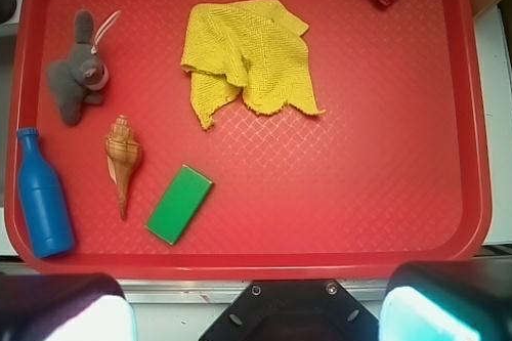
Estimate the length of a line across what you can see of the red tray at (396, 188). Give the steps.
Physical size ≈ 42.4 cm
Edges: (11, 109), (482, 105)
Size in the image = √((482 − 11)² + (109 − 105)²) = 471 px
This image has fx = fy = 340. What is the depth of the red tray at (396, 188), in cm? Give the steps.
Depth = focal length × physical size ÷ size in the image = 340 × 42.4 ÷ 471 = 30.6 cm
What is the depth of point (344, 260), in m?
0.282
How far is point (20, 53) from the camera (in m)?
0.300
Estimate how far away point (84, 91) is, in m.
0.291
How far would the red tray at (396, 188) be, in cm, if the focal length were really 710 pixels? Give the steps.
Depth = focal length × physical size ÷ size in the image = 710 × 42.4 ÷ 471 = 63.9 cm
